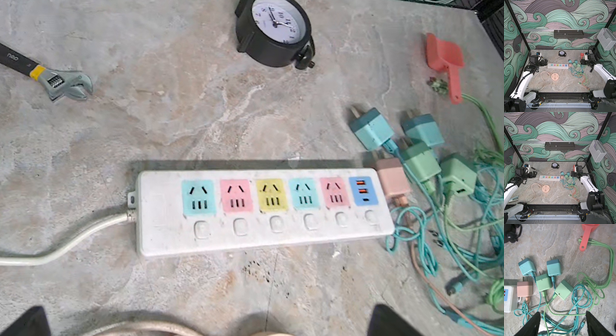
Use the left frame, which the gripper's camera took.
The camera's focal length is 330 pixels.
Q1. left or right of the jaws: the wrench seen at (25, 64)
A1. Hmm, left.

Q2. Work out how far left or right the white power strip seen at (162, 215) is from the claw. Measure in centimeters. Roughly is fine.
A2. That's 4 centimeters left.

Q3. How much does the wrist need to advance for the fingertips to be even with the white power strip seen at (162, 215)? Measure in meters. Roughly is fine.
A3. It's 0.19 meters.

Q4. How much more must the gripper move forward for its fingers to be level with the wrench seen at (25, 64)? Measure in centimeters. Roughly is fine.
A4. It's 30 centimeters.

